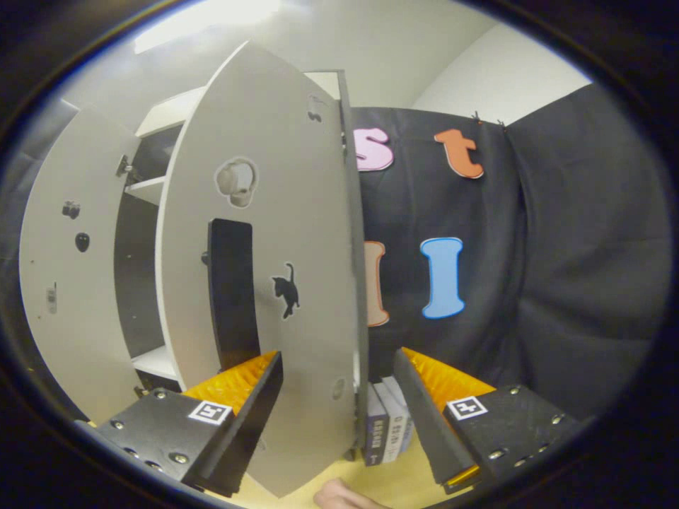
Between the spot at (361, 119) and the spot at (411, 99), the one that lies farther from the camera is the spot at (411, 99).
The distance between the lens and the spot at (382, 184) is 75.9cm.
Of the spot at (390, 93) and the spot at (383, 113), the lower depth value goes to the spot at (383, 113).
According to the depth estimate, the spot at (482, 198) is 74.5cm from the camera.
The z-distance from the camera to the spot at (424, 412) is 7.6cm.
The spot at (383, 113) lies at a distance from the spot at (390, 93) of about 143.7cm.
